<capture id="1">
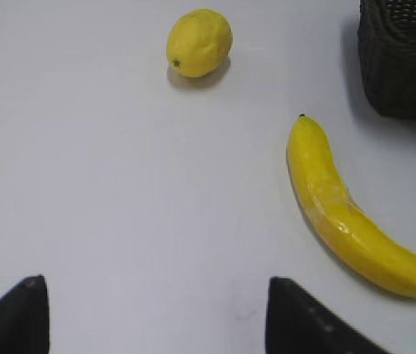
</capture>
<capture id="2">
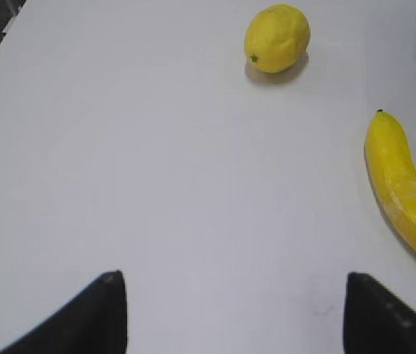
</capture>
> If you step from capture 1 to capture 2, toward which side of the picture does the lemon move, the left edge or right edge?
right edge
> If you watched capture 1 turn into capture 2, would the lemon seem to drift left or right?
right
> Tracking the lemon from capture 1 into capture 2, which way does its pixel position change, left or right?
right
